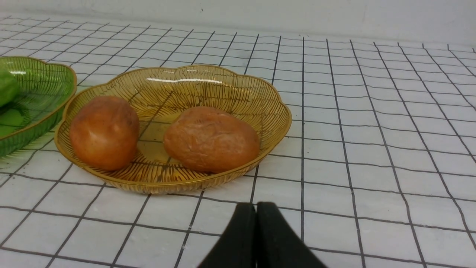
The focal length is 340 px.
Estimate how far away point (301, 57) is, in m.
0.622
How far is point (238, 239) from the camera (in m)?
0.089
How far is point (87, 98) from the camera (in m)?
0.405
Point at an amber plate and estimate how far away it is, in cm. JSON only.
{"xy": [162, 90], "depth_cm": 46.7}
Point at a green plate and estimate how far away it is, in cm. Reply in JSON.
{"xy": [30, 114], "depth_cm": 43.3}
